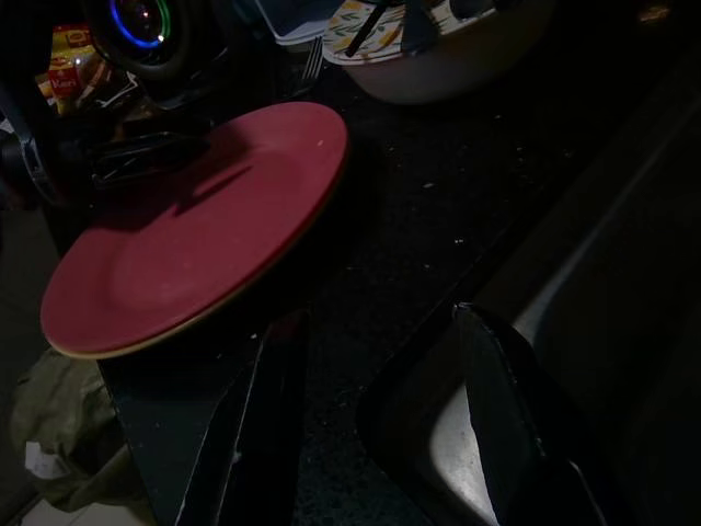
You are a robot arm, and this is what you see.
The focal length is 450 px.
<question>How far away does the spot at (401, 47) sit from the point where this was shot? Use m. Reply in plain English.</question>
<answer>Looking through the camera, the spot at (401, 47) is about 0.220 m away.</answer>
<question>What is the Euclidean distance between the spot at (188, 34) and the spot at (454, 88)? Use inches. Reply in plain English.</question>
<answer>In the real scene, the spot at (188, 34) and the spot at (454, 88) are separated by 13.3 in, point to point.</answer>
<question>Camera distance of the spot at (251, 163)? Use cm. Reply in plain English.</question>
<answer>The depth of the spot at (251, 163) is 29.8 cm.</answer>
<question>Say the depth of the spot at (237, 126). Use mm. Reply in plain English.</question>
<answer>The spot at (237, 126) sits 326 mm from the camera.</answer>
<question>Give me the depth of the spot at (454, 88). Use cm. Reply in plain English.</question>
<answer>Looking through the camera, the spot at (454, 88) is about 24.7 cm away.</answer>
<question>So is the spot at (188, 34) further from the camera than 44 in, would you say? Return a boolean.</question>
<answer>false</answer>
